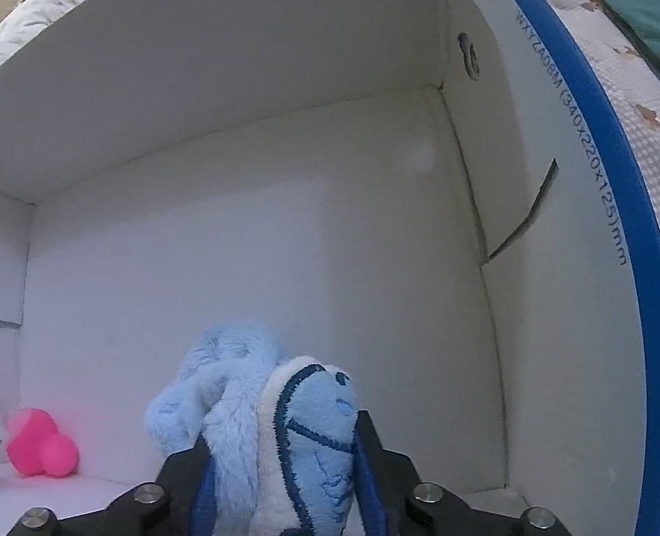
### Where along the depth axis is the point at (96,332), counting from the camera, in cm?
Around 20.4cm

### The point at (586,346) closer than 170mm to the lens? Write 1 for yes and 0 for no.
1

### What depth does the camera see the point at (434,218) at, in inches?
Around 7.1in

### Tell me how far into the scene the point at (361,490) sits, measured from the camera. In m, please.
Around 0.087m

